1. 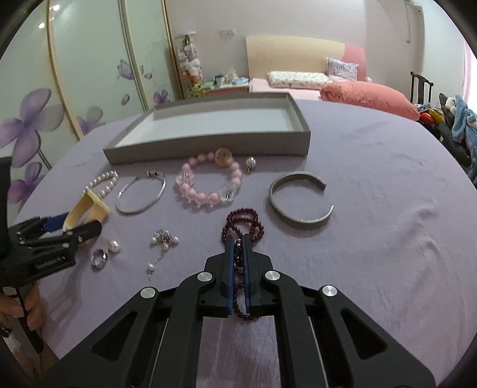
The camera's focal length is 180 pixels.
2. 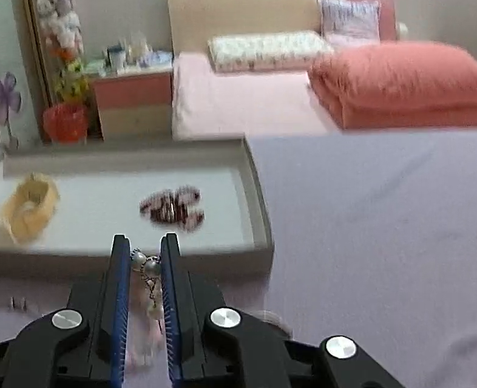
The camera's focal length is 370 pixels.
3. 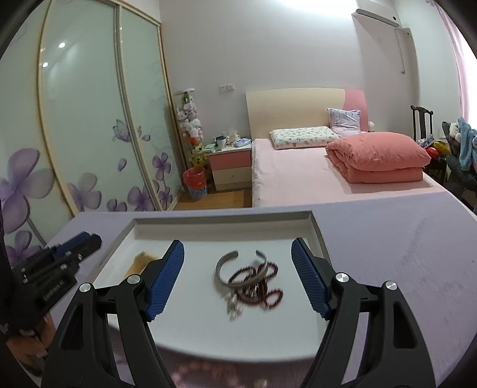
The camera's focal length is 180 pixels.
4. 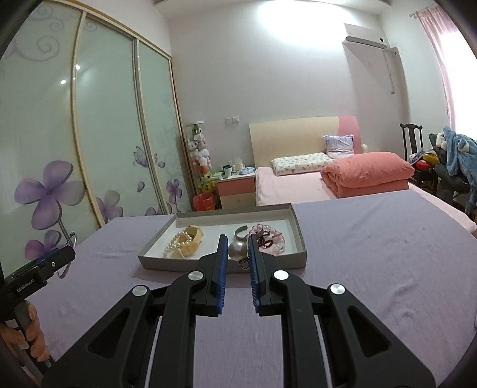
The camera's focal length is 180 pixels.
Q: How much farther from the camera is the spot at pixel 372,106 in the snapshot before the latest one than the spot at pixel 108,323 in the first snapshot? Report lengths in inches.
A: 64.7 inches.
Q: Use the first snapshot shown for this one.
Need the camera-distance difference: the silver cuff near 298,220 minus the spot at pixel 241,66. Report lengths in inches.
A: About -64.8 inches.
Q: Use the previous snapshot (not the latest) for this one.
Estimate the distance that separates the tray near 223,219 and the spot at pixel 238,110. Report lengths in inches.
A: About 75.8 inches.
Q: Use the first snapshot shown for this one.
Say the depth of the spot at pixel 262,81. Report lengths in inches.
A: About 68.7 inches.
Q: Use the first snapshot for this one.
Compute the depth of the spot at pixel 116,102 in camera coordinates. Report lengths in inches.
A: About 39.7 inches.
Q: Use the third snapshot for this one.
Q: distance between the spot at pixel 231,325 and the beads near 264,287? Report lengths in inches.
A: About 2.3 inches.
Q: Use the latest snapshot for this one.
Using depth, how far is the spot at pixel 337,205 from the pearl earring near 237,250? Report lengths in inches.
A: About 17.4 inches.
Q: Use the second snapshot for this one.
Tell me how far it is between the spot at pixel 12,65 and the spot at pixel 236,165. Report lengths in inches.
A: About 73.1 inches.
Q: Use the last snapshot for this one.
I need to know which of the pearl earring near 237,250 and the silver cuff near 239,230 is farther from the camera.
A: The silver cuff.
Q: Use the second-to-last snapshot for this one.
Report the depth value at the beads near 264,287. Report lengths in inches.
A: About 7.6 inches.
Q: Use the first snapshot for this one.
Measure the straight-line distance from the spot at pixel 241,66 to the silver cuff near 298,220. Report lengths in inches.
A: About 88.1 inches.
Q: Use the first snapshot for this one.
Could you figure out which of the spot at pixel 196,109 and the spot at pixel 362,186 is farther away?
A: The spot at pixel 196,109.
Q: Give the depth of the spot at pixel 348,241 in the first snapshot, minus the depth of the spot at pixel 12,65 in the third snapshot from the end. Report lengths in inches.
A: -61.4 inches.
